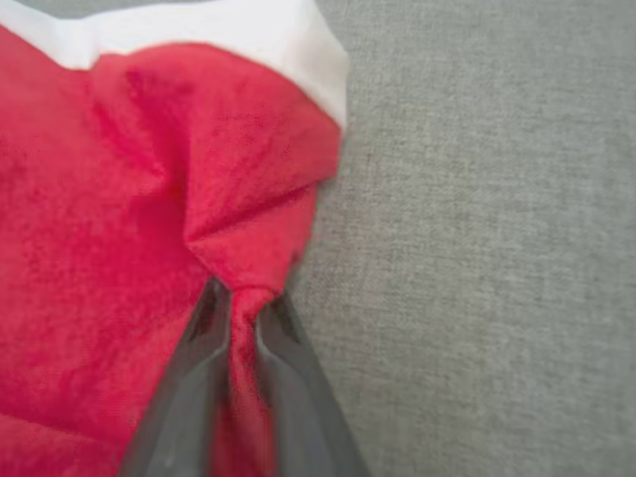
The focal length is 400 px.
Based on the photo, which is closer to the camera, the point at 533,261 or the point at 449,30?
the point at 533,261

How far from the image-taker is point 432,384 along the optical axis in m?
0.087

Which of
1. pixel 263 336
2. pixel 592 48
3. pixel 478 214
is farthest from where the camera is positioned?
pixel 592 48

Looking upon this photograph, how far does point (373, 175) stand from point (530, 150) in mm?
39

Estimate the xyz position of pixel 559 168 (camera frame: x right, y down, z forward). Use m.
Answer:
(0.058, -0.017, 0.108)

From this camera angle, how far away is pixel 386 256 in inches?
3.96

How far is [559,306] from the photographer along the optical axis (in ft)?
0.302

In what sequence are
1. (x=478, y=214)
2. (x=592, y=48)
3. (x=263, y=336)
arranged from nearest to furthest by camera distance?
(x=263, y=336) → (x=478, y=214) → (x=592, y=48)

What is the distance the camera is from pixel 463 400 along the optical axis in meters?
0.085

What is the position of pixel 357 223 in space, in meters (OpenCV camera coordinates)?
(0.010, -0.004, 0.105)

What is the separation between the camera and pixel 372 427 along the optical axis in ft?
0.274

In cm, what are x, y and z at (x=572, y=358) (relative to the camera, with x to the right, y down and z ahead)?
(5.2, 2.5, 8.7)

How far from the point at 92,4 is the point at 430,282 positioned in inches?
7.67

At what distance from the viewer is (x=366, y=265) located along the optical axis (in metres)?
0.100

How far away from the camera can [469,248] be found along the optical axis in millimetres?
100

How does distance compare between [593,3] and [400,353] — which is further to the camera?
[593,3]

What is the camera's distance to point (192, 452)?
5.7cm

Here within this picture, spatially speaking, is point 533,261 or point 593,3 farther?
point 593,3

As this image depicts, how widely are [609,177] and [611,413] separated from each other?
55 mm

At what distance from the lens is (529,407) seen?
84mm

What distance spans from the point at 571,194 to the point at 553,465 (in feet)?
0.201

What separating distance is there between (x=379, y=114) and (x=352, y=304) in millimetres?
58

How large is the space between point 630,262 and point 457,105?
57mm
